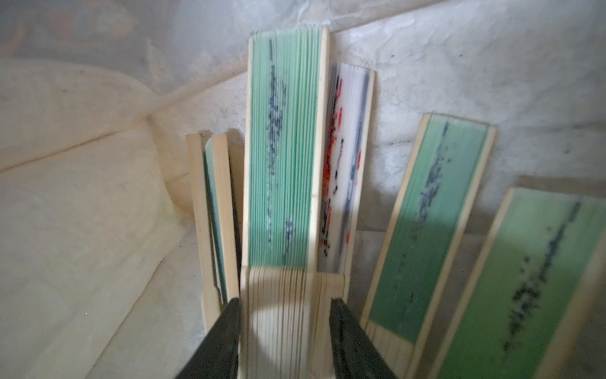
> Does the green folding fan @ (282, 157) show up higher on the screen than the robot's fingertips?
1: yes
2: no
1: yes
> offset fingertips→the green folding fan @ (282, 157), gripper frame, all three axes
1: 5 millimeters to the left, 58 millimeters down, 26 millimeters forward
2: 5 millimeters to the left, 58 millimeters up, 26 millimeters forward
2: 5 millimeters to the left, 58 millimeters up, 26 millimeters forward
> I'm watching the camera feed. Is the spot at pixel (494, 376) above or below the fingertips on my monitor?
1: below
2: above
1: below
